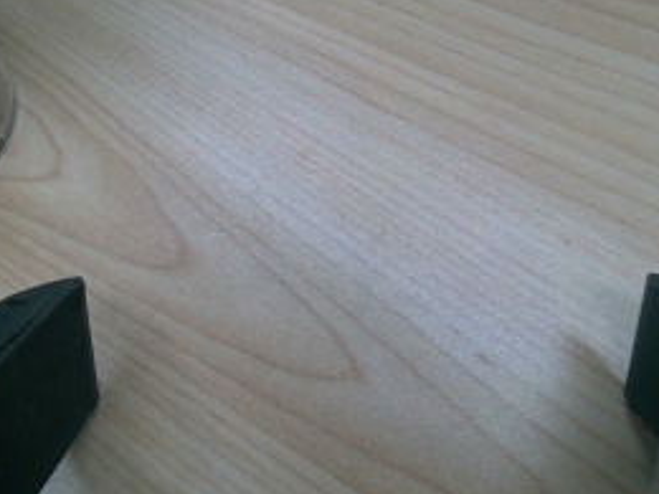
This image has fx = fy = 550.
[request] What is the distance between the spot at (115, 295) and the spot at (275, 307), measured point to point?
A) 6.1 cm
B) 1.5 cm
C) 3.1 cm
D) 0.8 cm
[reply] C) 3.1 cm
[request] Let me know the depth of the spot at (49, 155).
A) 11.7 cm
B) 23.3 cm
[reply] A) 11.7 cm
[request] What's the depth of the spot at (216, 135) in this frame?
A) 7.6 cm
B) 12.1 cm
[reply] B) 12.1 cm
